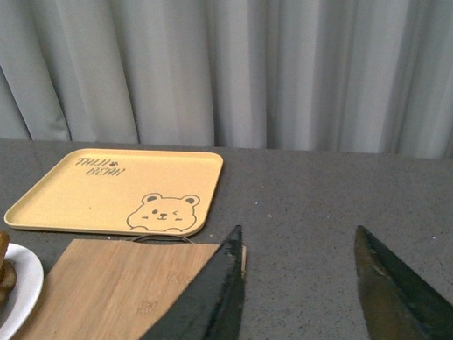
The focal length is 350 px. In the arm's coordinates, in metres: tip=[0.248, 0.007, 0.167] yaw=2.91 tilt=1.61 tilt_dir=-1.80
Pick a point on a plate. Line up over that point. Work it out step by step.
Plate: pixel (10, 317)
Spot straight below the gripper: below the image
Gap right in the image ≈ -0.290 m
Gap up in the image ≈ 0.169 m
Image right, in the arm's axes = (cos(yaw), sin(yaw)) = (cos(2.91), sin(2.91)) = (-0.973, 0.230)
Image up, in the arm's axes = (-sin(yaw), cos(yaw)) = (-0.230, -0.973)
Move = gap right · image right + gap up · image up = -0.290 · (-0.973, 0.230) + 0.169 · (-0.230, -0.973) = (0.243, -0.231) m
Target = tip + move = (0.248, 0.007) + (0.243, -0.231) = (0.491, -0.224) m
Length of the move = √(0.243² + (-0.231)²) = 0.335 m
Lined up before moving (within 0.02 m)? 0.335 ≥ 0.02, so no
